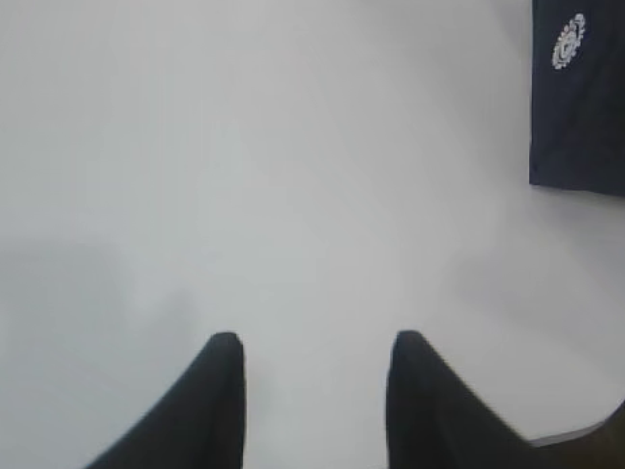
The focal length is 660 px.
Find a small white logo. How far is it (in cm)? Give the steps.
Position in the image: (568, 42)
Edge pixels: (555, 69), (582, 13)
Apparent span = √((582 - 555)² + (69 - 13)²) = 62 px
Physical span ≈ 3.6 cm
Distance = focal length × physical span / apparent span = 660 × 3.6 / 62 = 38.3 cm
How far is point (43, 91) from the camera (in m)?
0.52
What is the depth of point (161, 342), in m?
0.38
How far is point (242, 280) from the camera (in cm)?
39.8
